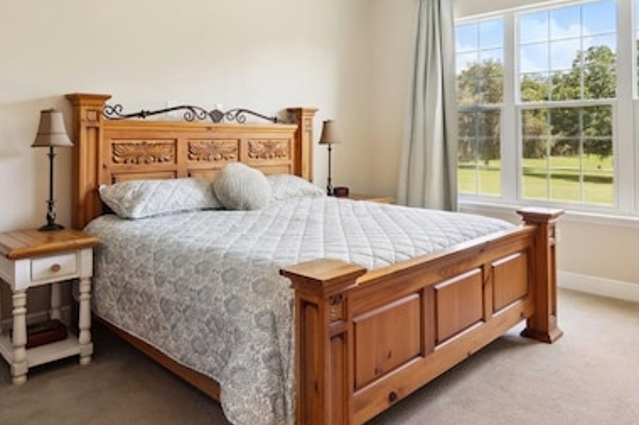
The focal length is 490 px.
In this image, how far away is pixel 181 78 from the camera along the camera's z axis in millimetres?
3677

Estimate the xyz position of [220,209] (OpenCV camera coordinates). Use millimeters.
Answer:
(-657, -32, 3323)

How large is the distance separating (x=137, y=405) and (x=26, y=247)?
949 millimetres

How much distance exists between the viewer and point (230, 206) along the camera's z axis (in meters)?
3.29

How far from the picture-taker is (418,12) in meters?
4.51

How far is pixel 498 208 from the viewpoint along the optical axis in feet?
14.2

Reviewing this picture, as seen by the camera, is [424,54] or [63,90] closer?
[63,90]

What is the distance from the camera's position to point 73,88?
314 cm

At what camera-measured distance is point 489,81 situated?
171 inches

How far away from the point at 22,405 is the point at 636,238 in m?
3.94

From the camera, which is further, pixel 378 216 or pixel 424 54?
pixel 424 54

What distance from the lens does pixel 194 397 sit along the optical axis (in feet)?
7.95

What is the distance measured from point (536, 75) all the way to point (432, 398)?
297 cm

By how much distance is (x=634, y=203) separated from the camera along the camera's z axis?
362cm

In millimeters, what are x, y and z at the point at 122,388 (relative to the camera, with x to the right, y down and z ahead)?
(-948, 836, 2525)

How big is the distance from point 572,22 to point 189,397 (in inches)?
151

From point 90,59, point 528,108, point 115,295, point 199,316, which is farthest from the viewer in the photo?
point 528,108

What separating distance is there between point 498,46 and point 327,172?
1984mm

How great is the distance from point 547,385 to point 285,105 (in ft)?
10.0

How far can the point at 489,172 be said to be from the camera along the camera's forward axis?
14.5 feet

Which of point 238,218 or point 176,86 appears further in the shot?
point 176,86

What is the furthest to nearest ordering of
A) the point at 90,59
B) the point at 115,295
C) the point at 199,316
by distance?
the point at 90,59
the point at 115,295
the point at 199,316

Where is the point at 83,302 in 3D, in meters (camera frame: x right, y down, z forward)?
(-1.25, 0.47, 2.75)
